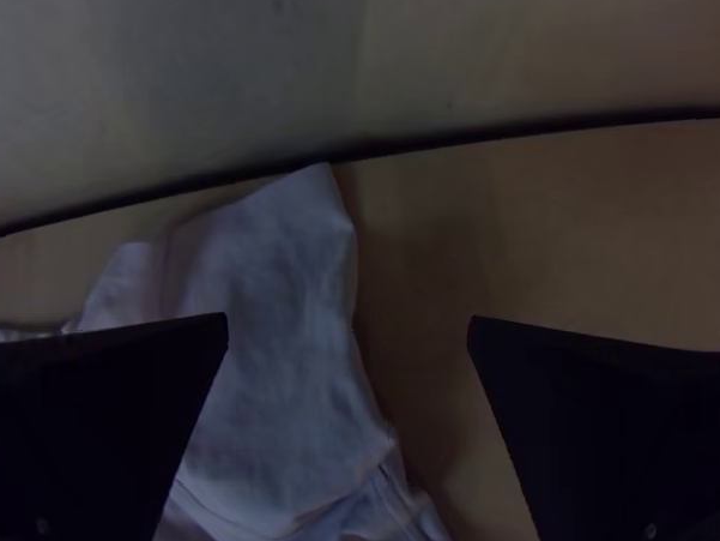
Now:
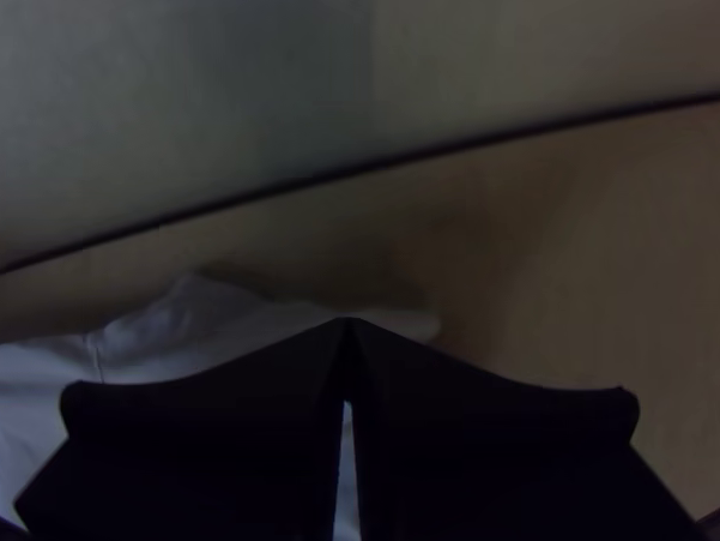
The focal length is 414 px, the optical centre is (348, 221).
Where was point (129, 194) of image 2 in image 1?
[76, 165]
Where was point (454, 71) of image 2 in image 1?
[484, 35]
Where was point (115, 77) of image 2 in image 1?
[53, 19]
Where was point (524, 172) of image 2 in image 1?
[549, 165]
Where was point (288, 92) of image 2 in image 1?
[269, 45]
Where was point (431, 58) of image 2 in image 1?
[459, 14]
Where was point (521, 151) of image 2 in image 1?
[547, 140]
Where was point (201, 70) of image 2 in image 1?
[159, 10]
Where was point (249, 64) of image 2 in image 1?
[222, 3]
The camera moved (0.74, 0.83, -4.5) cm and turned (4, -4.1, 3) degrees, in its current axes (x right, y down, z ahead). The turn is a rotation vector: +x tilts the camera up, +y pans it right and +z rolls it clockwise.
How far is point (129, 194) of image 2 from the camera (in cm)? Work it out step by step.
In image 1: (76, 165)
Lens distortion: too large to triangulate
Depth by eye ~ 26.4 cm
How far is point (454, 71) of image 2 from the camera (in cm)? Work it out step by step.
In image 1: (484, 35)
Lens distortion: too large to triangulate
Depth by eye ~ 18.8 cm
